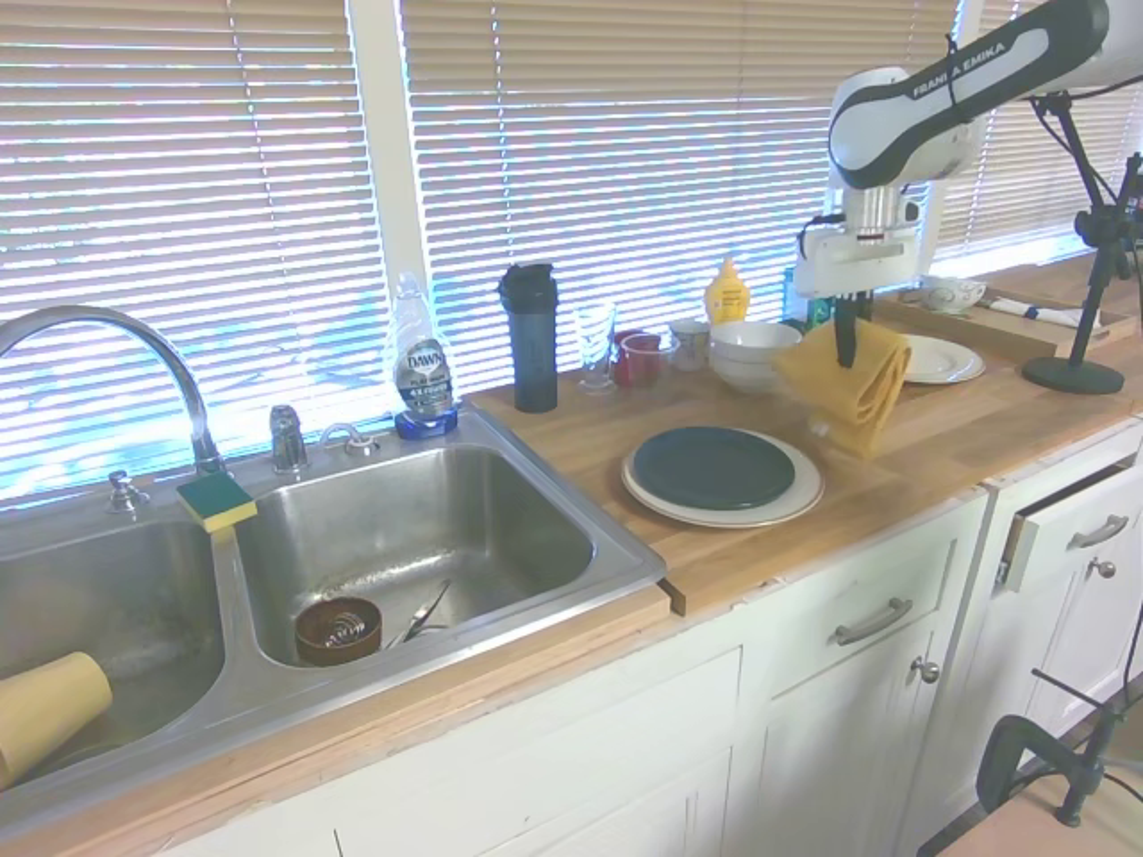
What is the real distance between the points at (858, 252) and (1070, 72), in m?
0.31
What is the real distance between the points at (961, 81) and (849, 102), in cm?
11.7
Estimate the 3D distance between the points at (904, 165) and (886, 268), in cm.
20.7
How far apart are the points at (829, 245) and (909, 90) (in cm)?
20.1
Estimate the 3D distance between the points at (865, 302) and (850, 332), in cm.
4.3
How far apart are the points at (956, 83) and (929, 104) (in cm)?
2.7
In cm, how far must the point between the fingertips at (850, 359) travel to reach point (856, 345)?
2.5
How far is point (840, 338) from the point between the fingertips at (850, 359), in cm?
3.4
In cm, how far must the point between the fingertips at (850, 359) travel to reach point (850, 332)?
4.4
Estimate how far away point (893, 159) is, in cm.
71.4
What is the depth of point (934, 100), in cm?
66.6
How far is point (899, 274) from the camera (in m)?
0.93
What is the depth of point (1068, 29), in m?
0.58
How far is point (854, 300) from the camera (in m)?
0.91
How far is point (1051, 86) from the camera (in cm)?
61.2
